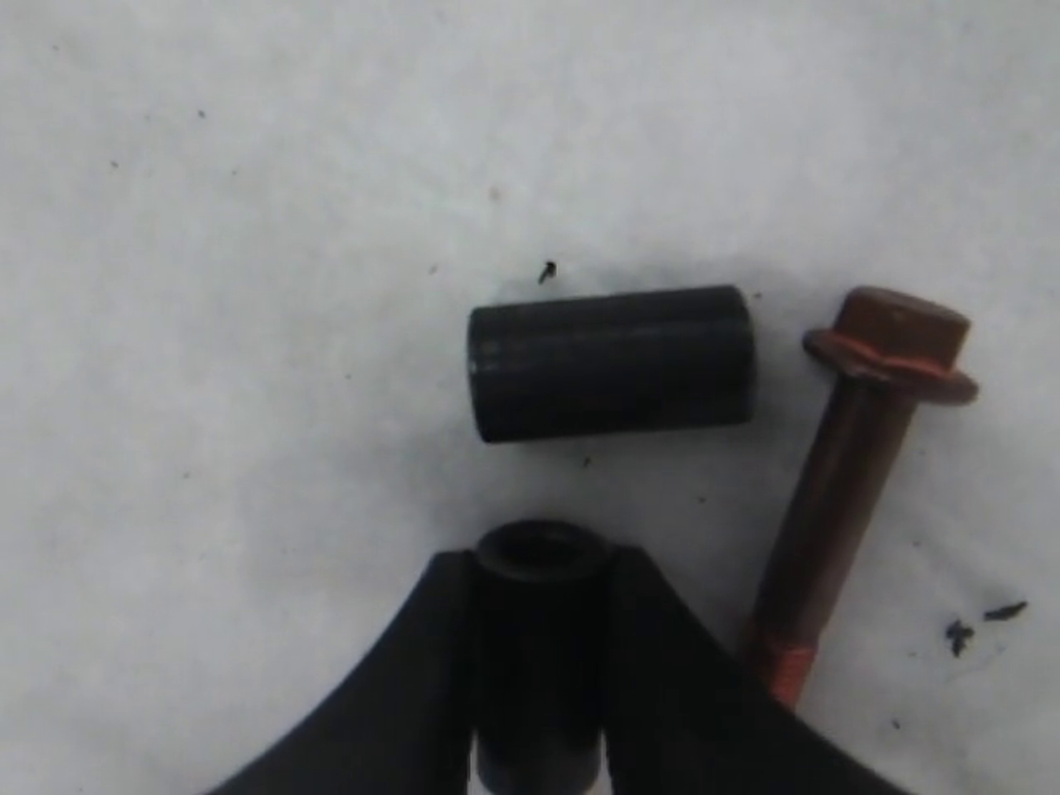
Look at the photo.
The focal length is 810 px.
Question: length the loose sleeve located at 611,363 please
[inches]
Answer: 1.4

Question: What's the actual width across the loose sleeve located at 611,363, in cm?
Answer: 1.7

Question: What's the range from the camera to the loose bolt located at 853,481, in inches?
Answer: 4.1

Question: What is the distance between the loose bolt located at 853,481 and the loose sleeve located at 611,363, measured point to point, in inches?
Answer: 1.4

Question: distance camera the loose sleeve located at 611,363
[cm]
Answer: 9.9

